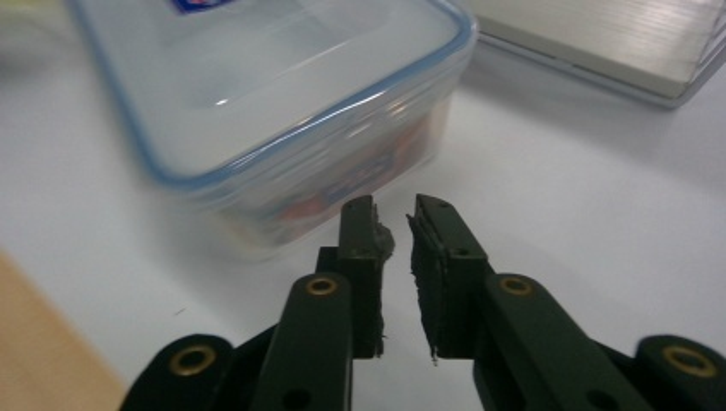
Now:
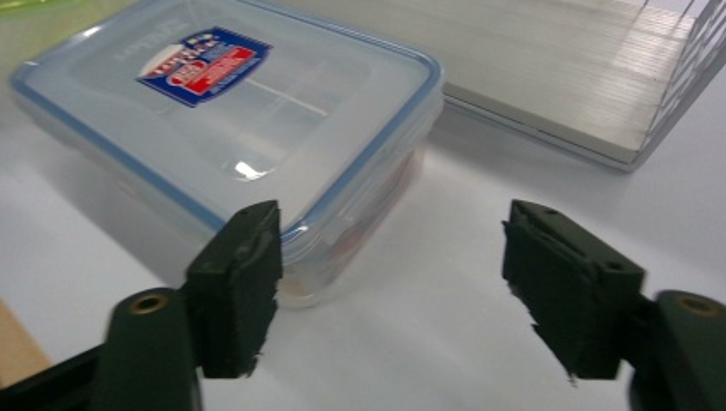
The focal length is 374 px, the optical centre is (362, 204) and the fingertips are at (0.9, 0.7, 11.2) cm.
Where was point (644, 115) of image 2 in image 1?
[694, 45]
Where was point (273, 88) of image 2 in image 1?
[273, 11]
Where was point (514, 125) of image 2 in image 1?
[547, 61]
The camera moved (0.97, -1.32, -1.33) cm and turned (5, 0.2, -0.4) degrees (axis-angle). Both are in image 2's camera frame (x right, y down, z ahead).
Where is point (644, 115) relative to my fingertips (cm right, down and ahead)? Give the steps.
In image 1: (694, 45)
Lens distortion: small
Without the rotation = (694, 45) rotated by (-5, -0.2, 0.4) degrees = (682, 85)
Shift in x = 682 - 644 = 38 px
Pixels from centre = 682 - 362 = 320 px
Depth = (focal length * move right - pixels from centre * move ahead) / shift = (374 * 0.97 - 320 * (-1.33)) / 38 = (362.78 - (-425.6)) / 38 = 788.38 / 38 = 20.7 cm
Right of the camera ≈ 15.8 cm
Down from the camera ≈ -5.0 cm
From the fingertips = (right, down, depth) - fingertips = (15.8, -5.0, 20.7) - (0.9, 0.7, 11.2) = (14.9, -5.7, 9.5) cm
Is that point where the fingertips would close? no
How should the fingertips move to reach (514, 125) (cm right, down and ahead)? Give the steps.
In image 1: (547, 61)
Lens distortion: small
Without the rotation = (547, 61) rotated by (-5, -0.2, 0.4) degrees = (541, 99)
Shift in x = 541 - 514 = 27 px
Pixels from centre = 541 - 362 = 179 px
Depth = (focal length * move right - pixels from centre * move ahead) / shift = (374 * 0.97 - 179 * (-1.33)) / 27 = (362.78 - (-238.07)) / 27 = 600.85 / 27 = 22.3 cm
Right of the camera = (x - centre x) * depth / focal length = (514 - 362) * 22.3 / 374 = 9.1 cm
Down from the camera = (y - centre y) * depth / focal length = (125 - 204) * 22.3 / 374 = -4.7 cm
From the fingertips = (right, down, depth) - fingertips = (9.1, -4.7, 22.3) - (0.9, 0.7, 11.2) = (8.2, -5.4, 11.1) cm
Is that point where the fingertips would close? no
